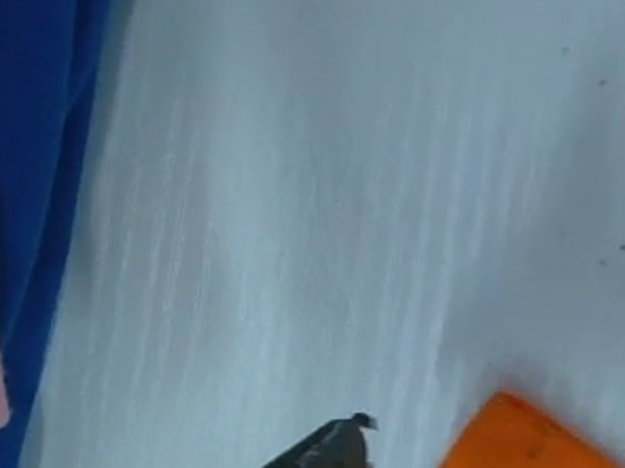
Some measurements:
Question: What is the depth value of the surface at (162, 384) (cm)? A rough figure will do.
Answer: The depth is 19 cm.

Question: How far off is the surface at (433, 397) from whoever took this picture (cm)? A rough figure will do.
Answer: It's about 17 cm away.

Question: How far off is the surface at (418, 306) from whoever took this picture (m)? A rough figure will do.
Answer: I'd say 0.17 m.

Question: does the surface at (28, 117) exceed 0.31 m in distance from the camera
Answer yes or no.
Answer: no

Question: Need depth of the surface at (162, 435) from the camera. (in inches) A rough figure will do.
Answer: Estimated at 7 in.

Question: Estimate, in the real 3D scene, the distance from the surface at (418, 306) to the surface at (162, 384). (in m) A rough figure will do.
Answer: Best guess: 0.05 m.

